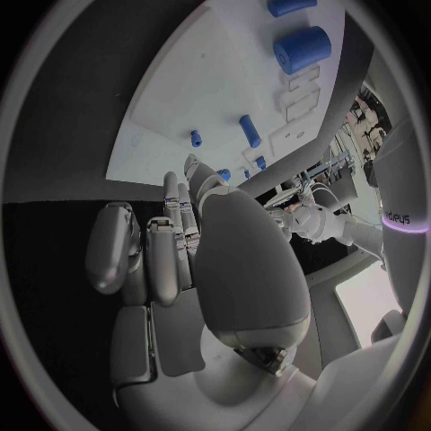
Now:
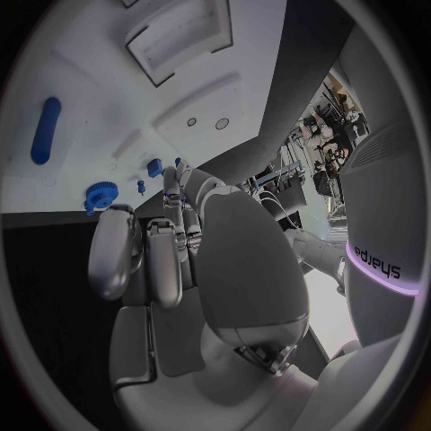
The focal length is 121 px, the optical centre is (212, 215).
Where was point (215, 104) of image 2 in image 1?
[300, 125]
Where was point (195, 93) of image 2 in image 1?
[293, 121]
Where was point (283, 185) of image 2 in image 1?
[334, 176]
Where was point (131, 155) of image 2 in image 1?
[252, 152]
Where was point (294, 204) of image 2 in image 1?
[346, 196]
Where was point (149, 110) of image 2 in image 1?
[271, 129]
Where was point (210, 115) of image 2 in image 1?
[296, 131]
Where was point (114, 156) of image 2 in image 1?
[242, 152]
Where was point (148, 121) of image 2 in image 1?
[268, 134]
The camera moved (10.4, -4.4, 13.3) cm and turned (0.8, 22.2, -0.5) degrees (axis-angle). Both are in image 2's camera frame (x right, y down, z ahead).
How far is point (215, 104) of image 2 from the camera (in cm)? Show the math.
In image 1: (300, 125)
Lens distortion: too large to triangulate
Depth ≈ 12.8 cm
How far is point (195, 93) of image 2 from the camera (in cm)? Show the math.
In image 1: (293, 121)
Lens distortion: too large to triangulate
Depth ≈ 10.8 cm
